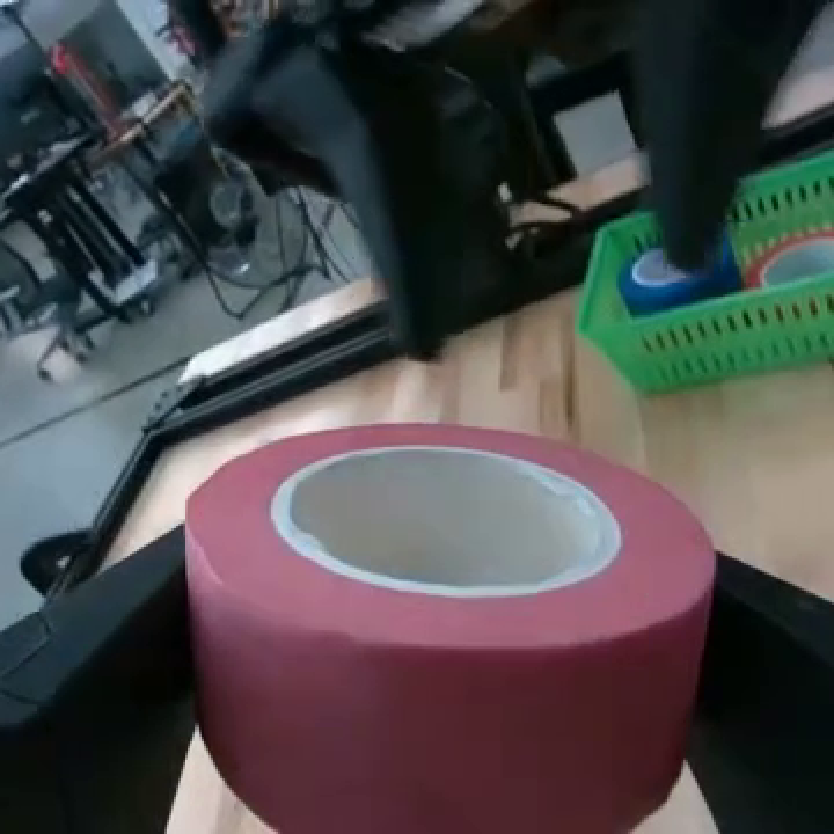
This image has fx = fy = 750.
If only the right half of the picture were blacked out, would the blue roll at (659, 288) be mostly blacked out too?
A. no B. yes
B. yes
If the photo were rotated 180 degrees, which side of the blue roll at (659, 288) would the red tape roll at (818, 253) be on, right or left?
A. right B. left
B. left
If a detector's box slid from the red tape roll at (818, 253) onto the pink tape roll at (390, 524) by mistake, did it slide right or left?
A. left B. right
A. left
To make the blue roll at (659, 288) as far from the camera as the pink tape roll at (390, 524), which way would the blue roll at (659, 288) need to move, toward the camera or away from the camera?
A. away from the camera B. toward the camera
B. toward the camera
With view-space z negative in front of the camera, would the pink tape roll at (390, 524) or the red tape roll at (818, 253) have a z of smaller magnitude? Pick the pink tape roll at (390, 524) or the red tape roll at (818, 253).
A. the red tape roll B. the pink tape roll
B. the pink tape roll
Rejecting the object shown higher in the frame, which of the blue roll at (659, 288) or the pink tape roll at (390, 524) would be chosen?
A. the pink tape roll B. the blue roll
A. the pink tape roll
